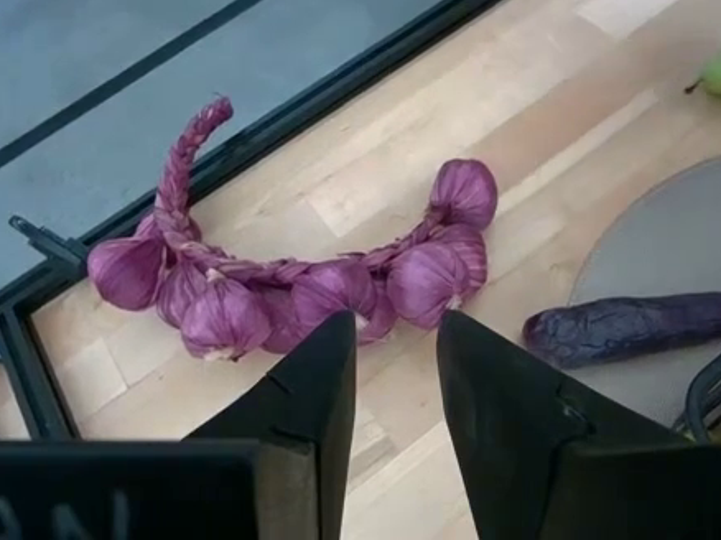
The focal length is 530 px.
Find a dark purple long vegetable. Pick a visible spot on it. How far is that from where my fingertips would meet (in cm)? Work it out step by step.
Where the fingertips would meet: at (390, 342), depth ≈ 11.0 cm
Dark purple long vegetable: at (659, 325), depth ≈ 30.3 cm
Ahead = object depth − fingertip depth = 30.3 − 11.0 = 19.3 cm
Right of the fingertips ≈ 17.2 cm
Down from the fingertips ≈ 2.5 cm
Total distance = √(ahead² + right² + down²) = √(19.3² + 17.2² + 2.5²) = 26.0 cm
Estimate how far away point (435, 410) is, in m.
0.333
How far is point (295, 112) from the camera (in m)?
0.437
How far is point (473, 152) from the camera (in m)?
0.409
